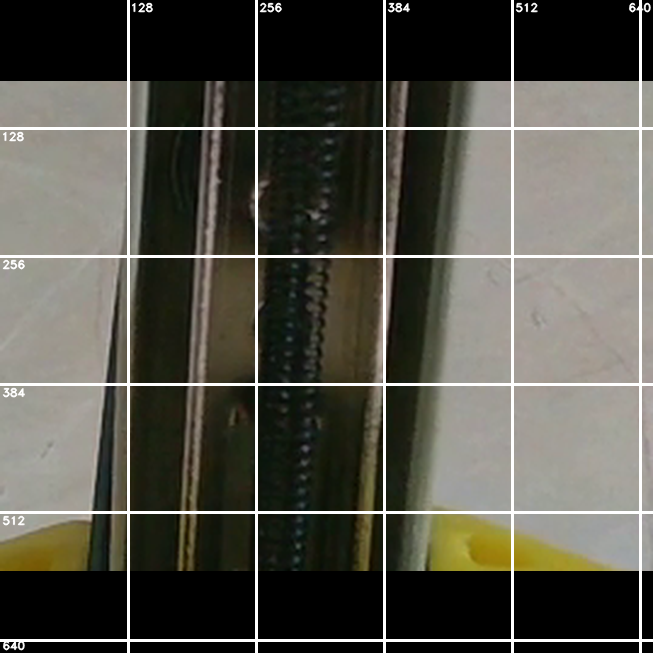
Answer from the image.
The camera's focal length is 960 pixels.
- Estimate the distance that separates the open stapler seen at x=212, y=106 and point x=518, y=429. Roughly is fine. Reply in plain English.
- Somewhere around 128 millimeters.
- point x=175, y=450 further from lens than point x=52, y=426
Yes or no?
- No
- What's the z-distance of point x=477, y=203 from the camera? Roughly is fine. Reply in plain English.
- About 143 millimeters.
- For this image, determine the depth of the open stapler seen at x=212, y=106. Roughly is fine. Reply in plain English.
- 57 millimeters.
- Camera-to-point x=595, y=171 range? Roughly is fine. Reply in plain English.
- Estimated at 141 millimeters.
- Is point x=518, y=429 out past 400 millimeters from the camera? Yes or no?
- No
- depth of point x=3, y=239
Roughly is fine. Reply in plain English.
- Its depth is about 144 millimeters.
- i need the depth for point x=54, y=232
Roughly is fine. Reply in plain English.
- It's 143 millimeters away.
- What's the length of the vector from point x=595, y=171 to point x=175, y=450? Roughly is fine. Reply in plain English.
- 96 millimeters
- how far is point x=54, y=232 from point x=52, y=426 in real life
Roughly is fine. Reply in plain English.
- ~43 millimeters
